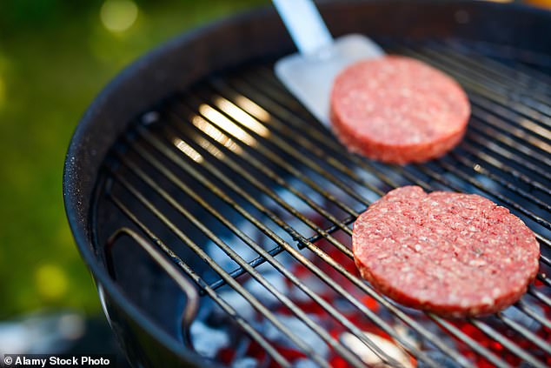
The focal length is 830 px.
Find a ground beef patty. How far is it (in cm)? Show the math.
Position in the image: (444, 250)
Endpoints: (354, 235), (536, 268)
Span in pixels = √((536 - 354)² + (268 - 235)²) = 185 px
Real span ≈ 10.8 cm
Depth = focal length · real span / span in pixels = 830 · 10.8 / 185 = 48.5 cm
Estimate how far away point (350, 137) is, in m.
0.59
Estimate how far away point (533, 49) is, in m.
0.68
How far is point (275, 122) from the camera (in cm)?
62.7
